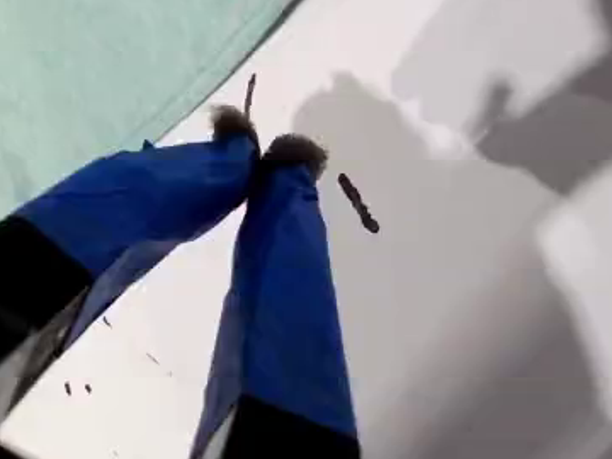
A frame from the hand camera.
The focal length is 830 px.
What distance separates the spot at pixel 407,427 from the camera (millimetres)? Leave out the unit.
208
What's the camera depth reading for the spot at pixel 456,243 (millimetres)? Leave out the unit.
198
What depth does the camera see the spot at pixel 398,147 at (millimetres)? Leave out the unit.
203
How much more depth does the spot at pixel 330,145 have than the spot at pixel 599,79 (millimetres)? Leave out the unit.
32
